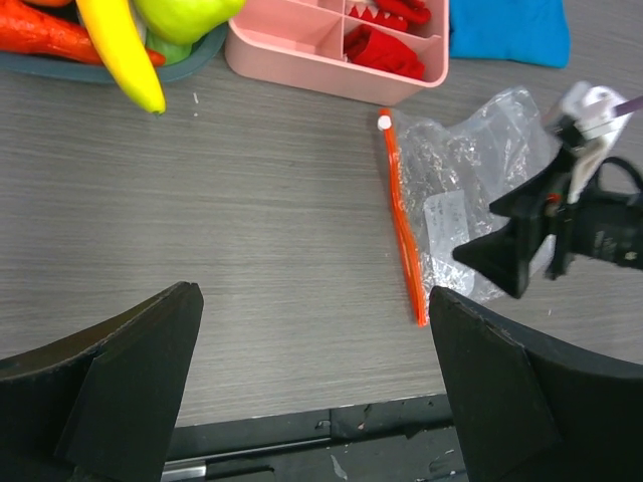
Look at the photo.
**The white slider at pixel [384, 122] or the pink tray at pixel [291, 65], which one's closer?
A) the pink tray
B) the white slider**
A) the pink tray

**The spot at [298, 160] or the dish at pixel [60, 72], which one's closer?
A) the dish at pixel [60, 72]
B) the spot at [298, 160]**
A) the dish at pixel [60, 72]

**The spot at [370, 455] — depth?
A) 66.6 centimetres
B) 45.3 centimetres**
B) 45.3 centimetres

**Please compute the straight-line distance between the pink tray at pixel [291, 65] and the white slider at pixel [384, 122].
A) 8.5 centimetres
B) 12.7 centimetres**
B) 12.7 centimetres

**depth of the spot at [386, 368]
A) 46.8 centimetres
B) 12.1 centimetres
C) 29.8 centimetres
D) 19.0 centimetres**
A) 46.8 centimetres

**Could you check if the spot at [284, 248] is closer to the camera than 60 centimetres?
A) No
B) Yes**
B) Yes

